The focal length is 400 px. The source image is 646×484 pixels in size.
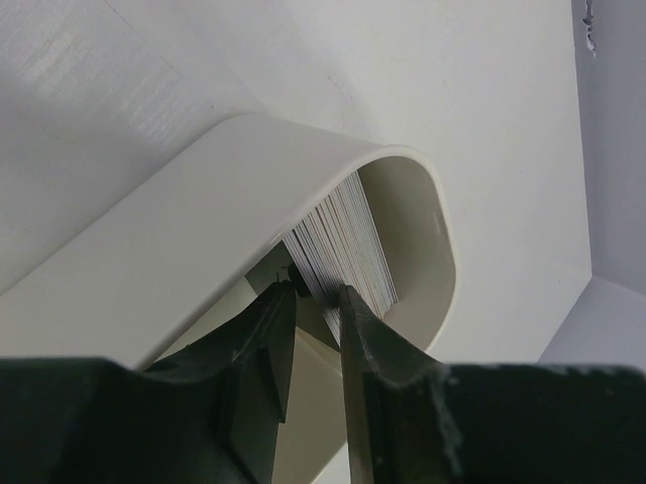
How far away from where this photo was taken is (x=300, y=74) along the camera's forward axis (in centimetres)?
16.9

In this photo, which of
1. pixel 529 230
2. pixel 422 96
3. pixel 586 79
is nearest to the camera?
pixel 422 96

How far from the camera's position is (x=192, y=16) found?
135 millimetres

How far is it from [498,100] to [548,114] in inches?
3.48

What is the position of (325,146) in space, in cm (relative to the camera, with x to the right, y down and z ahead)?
(-0.1, -2.8, 11.3)

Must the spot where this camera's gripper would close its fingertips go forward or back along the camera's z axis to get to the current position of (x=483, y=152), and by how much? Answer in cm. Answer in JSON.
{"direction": "forward", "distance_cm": 13.7}

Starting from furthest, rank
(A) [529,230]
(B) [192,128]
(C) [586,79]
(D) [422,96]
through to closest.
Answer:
(A) [529,230] → (C) [586,79] → (D) [422,96] → (B) [192,128]

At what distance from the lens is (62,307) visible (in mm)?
106

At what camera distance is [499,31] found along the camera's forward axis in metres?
0.246

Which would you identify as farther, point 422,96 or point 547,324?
point 547,324

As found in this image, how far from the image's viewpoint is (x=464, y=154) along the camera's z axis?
27.2 cm

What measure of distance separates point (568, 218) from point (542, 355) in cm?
30.1

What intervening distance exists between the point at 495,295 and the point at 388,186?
309 millimetres

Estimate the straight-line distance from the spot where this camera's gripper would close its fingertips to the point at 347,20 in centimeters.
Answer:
12.0

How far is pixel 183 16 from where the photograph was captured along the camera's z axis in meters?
0.133

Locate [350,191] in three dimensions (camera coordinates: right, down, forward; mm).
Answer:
(8, -18, 129)

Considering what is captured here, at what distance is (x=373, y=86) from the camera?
0.649ft

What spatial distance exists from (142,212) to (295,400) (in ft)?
0.321

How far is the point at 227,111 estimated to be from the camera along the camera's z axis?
155 millimetres

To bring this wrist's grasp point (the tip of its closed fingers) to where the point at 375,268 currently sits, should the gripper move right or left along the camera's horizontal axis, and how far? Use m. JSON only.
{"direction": "right", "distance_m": 0.024}

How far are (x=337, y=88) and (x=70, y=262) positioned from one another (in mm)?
132

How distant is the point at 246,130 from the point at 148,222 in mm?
46

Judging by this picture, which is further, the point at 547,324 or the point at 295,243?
the point at 547,324

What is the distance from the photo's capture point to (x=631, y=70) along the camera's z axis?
0.321 metres

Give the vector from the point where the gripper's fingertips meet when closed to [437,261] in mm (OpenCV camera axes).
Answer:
(48, -10, 7)

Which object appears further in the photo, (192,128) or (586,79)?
(586,79)

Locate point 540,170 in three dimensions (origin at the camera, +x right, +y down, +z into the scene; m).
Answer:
(0.195, -0.069, 0.359)
